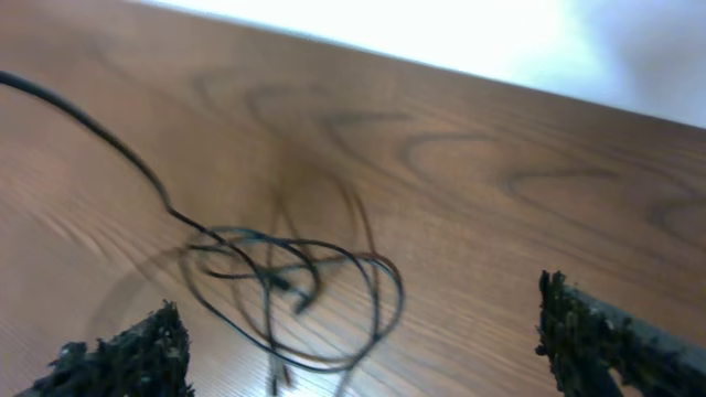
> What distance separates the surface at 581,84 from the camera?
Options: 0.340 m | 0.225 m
0.340 m
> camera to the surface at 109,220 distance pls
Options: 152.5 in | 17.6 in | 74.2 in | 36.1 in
17.6 in
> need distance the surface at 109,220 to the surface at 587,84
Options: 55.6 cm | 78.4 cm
55.6 cm
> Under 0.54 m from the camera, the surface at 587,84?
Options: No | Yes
Yes
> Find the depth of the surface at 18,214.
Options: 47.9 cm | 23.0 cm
47.9 cm
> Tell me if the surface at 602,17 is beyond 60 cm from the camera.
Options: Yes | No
No
